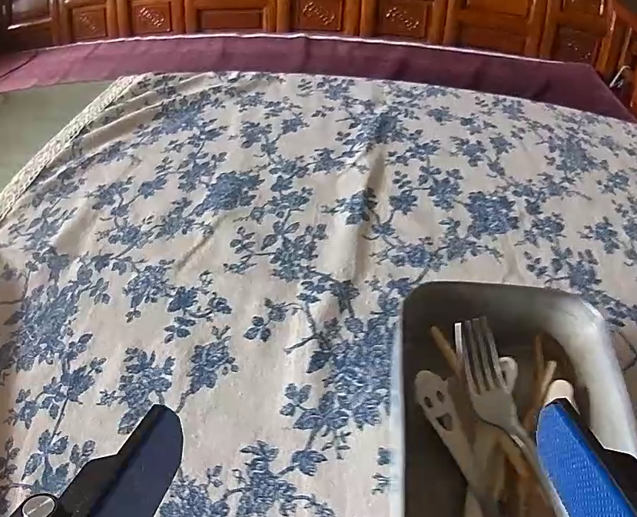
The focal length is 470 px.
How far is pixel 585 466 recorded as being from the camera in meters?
0.082

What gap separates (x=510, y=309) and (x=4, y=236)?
422mm

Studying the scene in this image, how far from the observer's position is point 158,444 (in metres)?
0.101

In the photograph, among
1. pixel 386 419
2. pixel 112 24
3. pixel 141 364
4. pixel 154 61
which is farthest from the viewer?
pixel 112 24

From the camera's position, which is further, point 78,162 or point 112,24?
point 112,24

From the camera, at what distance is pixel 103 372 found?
271 mm

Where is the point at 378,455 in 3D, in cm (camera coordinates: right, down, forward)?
(3.1, 10.6, 23.6)

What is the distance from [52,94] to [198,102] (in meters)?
0.275

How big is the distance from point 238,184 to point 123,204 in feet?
0.350

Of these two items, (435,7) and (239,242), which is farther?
(435,7)

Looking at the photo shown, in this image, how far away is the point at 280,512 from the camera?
21.3 cm

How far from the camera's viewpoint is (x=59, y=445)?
0.232 metres

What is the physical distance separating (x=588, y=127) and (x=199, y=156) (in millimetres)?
495

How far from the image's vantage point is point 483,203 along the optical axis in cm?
40.3

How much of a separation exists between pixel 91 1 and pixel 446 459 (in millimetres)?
1484

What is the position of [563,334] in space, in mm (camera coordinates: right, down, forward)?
(151, 46, 261)

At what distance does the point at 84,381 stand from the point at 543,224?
0.383 metres

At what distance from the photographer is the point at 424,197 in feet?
1.335

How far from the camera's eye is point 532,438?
220 millimetres

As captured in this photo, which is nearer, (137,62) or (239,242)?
(239,242)

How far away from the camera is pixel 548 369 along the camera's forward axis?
0.857 ft

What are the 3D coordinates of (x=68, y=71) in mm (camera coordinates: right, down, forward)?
(-637, -471, 1003)

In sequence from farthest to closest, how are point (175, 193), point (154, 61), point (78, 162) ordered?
point (154, 61) > point (78, 162) > point (175, 193)
